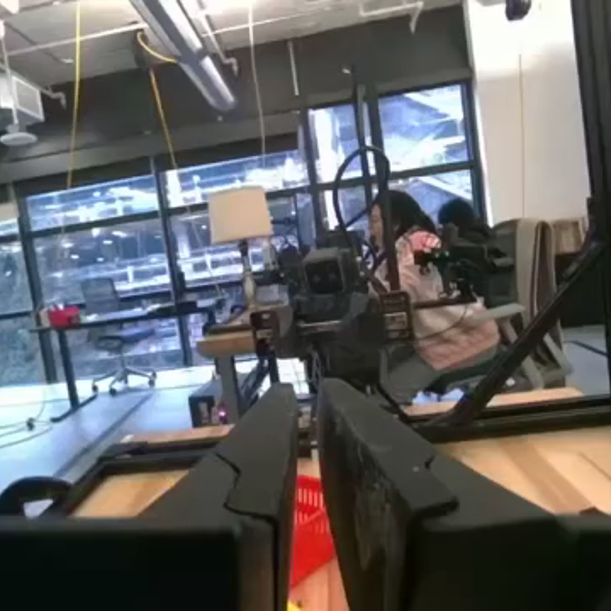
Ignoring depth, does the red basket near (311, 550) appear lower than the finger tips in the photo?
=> Yes
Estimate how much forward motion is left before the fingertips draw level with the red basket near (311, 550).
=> 288 mm
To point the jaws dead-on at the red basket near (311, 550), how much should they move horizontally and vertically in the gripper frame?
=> Right: 34 mm / down: 310 mm
